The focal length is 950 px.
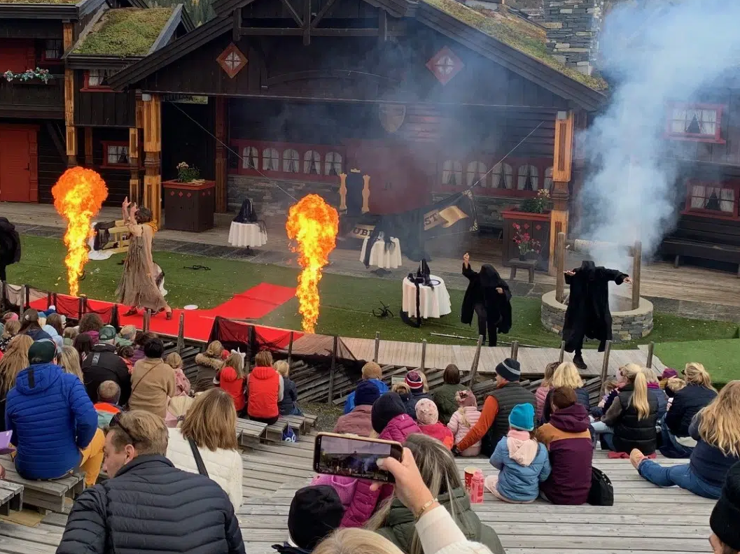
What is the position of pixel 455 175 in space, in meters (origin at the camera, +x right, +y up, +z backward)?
(2.27, 2.75, -25.85)

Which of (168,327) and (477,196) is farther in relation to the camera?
(477,196)

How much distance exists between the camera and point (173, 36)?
98.4 ft

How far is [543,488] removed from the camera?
8093mm

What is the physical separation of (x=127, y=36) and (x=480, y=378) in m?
18.7

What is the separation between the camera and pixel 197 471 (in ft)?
18.5

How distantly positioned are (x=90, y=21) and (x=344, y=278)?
14.1 m

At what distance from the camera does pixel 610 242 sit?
22.4 meters

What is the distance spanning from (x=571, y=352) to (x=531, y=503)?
9.06m

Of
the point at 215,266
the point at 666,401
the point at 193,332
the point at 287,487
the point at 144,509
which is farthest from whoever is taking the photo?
the point at 215,266

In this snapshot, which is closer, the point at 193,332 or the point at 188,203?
the point at 193,332

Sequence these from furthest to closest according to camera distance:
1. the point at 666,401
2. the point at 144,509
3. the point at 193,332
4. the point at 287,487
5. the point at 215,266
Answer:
the point at 215,266
the point at 193,332
the point at 666,401
the point at 287,487
the point at 144,509

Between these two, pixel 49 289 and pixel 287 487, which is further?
pixel 49 289

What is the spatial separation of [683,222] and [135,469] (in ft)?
70.6

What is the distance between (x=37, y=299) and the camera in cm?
1809

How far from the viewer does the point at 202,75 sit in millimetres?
24378

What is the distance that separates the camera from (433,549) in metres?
3.25

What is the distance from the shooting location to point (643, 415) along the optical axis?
10185 millimetres

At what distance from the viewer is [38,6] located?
28.4 meters

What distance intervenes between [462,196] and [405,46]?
14.1ft

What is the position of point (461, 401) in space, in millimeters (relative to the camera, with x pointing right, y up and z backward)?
(996, -1380, -11013)

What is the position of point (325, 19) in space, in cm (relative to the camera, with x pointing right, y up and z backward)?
(-112, 651, -2370)

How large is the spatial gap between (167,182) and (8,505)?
20.0m
